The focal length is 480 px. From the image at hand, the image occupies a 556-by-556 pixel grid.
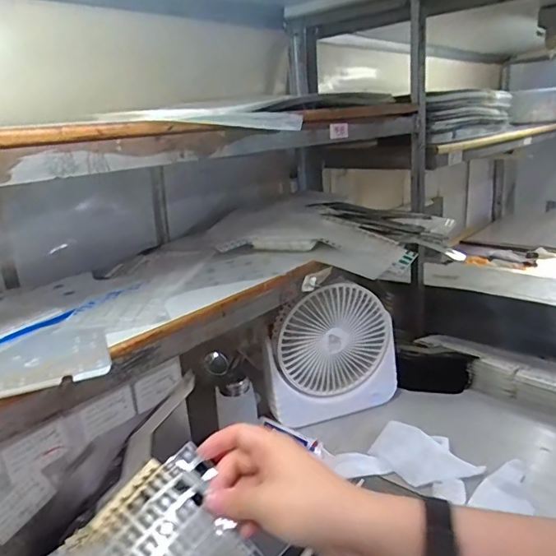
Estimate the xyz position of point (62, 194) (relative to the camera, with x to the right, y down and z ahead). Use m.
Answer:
(-0.293, -0.113, 0.652)

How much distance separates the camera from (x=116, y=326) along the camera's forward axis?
1.412 ft

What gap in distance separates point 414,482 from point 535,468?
14.7cm

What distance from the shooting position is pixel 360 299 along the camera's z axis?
68.3 cm

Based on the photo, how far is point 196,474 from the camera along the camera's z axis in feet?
1.302

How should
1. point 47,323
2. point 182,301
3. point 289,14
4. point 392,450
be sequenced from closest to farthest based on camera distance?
1. point 47,323
2. point 182,301
3. point 392,450
4. point 289,14

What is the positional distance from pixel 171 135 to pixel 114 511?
1.008 feet

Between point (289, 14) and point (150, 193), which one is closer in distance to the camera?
point (150, 193)

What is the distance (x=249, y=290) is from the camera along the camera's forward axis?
1.674ft

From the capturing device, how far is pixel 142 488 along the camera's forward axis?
0.385 m

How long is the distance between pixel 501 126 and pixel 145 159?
3.528 feet

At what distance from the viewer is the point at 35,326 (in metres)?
0.434

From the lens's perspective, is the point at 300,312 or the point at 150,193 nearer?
the point at 300,312

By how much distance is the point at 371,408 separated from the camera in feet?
2.362

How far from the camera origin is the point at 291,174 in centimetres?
98.4

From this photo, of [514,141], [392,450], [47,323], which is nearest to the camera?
[47,323]

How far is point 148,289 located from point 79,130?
21.3cm

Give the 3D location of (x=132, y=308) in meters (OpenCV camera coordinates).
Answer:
(-0.141, 0.030, 0.467)

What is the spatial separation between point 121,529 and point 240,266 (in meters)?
0.318

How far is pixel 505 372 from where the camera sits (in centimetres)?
73.5

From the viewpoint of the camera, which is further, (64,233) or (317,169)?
(317,169)

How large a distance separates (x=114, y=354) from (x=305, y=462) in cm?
17.5

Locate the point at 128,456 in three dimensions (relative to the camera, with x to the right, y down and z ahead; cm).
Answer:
(-12.7, 15.2, 41.0)
